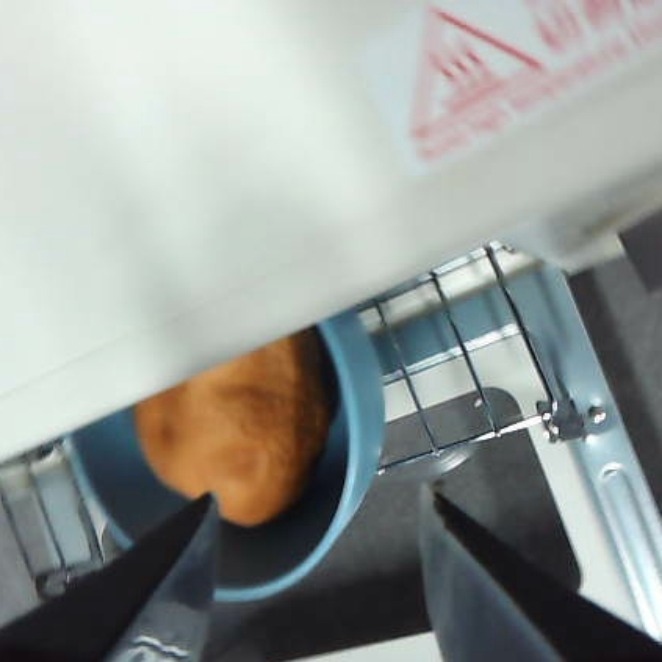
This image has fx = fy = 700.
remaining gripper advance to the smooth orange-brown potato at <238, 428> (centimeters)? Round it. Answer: 9 cm
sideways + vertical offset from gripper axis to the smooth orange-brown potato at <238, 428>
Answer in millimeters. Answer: 28 mm left, 25 mm down
